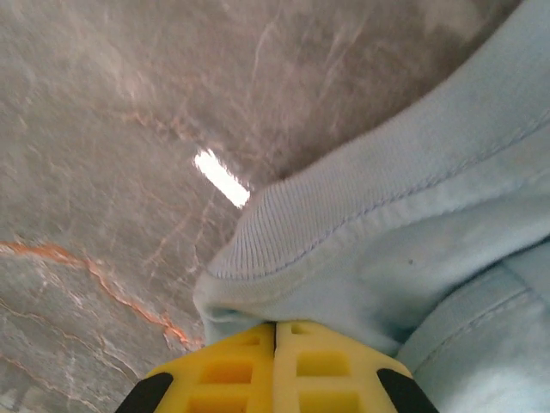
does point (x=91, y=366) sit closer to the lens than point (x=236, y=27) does no
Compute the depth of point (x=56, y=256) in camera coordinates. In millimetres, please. 117
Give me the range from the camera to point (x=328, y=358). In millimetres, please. 71
